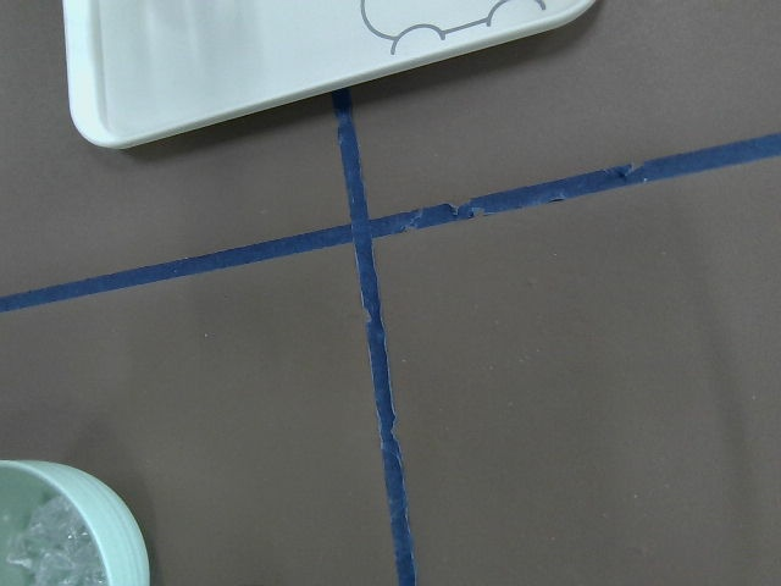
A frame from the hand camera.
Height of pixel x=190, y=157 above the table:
0.000 m.
